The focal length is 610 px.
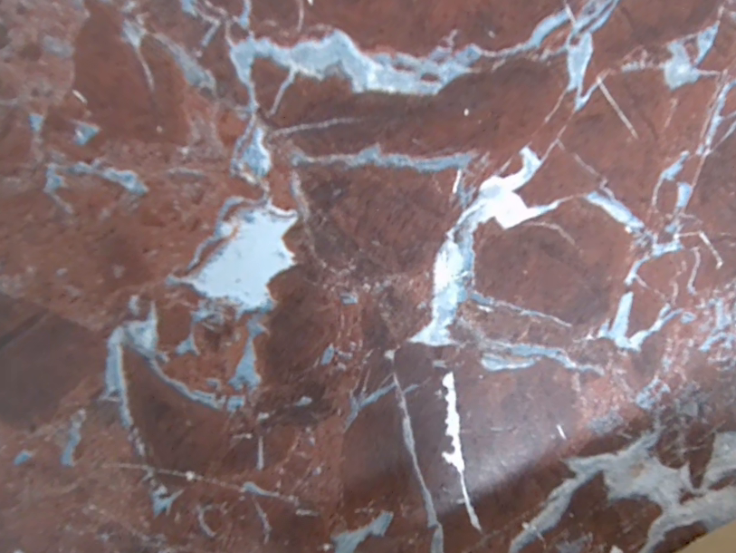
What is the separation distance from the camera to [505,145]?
4.84 inches

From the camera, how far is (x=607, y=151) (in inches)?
4.98

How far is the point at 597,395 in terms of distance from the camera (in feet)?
0.42

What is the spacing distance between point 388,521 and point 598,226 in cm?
7.2

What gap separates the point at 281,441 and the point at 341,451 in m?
0.01

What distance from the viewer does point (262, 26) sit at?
0.12 m

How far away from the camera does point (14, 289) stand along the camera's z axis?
0.11 metres

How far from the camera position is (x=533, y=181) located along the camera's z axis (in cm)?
12.4

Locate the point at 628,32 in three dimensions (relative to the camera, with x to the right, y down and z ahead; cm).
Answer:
(5.4, -4.7, 12.7)

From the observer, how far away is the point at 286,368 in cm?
11.7

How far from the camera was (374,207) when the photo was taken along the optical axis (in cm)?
11.9

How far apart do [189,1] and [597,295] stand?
9.5cm

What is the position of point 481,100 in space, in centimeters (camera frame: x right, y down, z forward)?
(2.3, -3.2, 12.2)

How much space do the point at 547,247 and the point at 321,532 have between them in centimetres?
7.1

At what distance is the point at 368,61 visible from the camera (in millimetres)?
118

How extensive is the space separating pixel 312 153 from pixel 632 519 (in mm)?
101

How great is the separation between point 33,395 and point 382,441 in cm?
6.4

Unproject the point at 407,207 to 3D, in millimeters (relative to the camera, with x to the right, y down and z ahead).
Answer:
(8, -12, 120)
